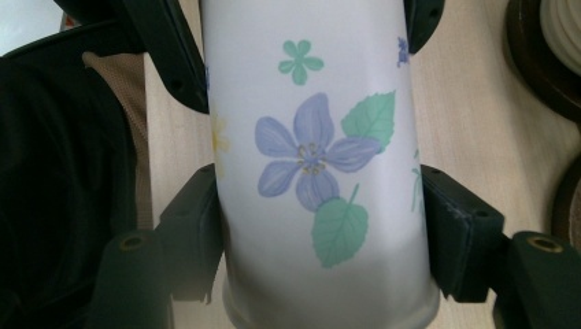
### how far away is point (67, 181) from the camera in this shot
22.1 centimetres

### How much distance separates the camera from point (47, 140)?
22.7 centimetres

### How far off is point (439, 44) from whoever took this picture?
15.4 centimetres

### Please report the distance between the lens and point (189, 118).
16.5 centimetres

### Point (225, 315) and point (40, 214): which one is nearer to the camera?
Point (225, 315)

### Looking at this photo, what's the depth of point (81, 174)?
22.6 centimetres

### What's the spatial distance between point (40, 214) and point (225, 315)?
15.2 centimetres

